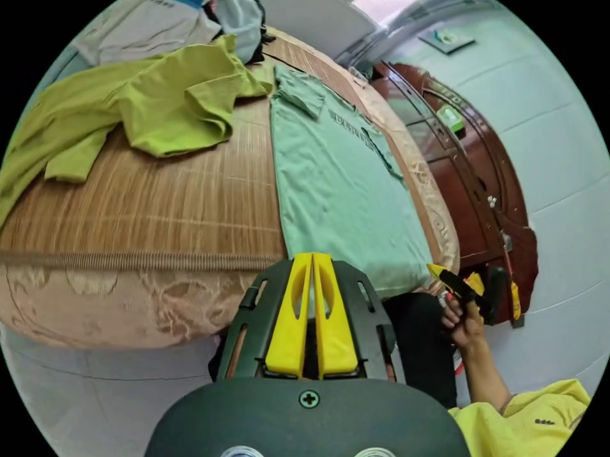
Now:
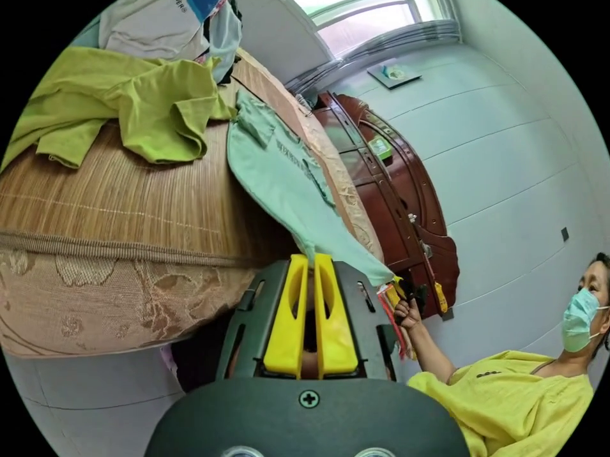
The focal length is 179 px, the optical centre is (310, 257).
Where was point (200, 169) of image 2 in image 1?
[226, 153]
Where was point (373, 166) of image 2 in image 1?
[445, 139]
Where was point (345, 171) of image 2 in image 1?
[414, 145]
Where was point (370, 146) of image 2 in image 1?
[439, 116]
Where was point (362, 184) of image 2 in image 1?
[434, 159]
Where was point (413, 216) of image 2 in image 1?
[493, 200]
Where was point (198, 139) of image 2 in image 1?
[220, 121]
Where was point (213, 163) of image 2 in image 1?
[243, 144]
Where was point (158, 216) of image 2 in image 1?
[166, 215]
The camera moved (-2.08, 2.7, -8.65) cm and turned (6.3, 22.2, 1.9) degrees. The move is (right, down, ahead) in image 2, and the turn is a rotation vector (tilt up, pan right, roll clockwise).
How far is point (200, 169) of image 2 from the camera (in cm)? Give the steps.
Match in image 1: (226, 153)
Lens distortion: too large to triangulate
Depth by eye ≈ 27.6 cm
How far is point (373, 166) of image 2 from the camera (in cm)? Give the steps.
Match in image 1: (445, 139)
Lens distortion: too large to triangulate
Depth by eye ≈ 144.5 cm
